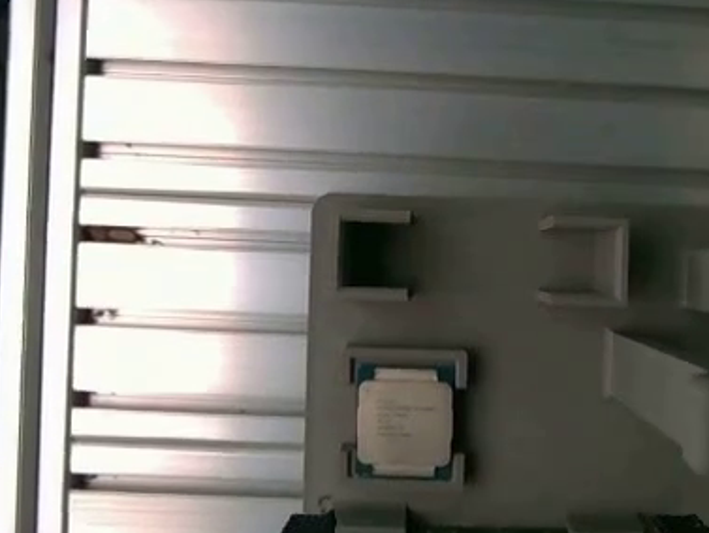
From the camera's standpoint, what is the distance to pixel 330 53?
0.357 meters

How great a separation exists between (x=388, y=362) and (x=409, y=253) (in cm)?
5.2

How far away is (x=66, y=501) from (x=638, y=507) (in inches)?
10.85

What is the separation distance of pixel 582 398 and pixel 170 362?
0.198 meters

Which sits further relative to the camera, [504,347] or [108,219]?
[108,219]

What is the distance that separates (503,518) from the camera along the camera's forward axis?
0.350 meters

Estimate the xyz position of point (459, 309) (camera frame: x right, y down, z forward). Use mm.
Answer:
(50, 20, 349)

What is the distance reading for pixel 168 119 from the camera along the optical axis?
36.6 centimetres

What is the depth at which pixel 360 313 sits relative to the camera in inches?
13.94

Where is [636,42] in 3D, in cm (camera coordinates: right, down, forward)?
(13.6, -10.8, 34.3)

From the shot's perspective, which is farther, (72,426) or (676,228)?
(72,426)

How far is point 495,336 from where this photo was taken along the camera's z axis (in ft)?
1.142

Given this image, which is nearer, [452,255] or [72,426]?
[452,255]

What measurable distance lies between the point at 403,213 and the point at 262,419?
12.7cm

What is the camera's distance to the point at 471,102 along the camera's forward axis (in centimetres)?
35.2

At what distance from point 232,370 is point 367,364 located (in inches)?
2.71

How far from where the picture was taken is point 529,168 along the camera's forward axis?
13.80 inches

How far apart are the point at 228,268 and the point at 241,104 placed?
78 mm

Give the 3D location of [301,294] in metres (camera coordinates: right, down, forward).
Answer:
(-0.024, 0.013, 0.362)

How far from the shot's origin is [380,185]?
358 mm

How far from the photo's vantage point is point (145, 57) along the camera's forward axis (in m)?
0.366
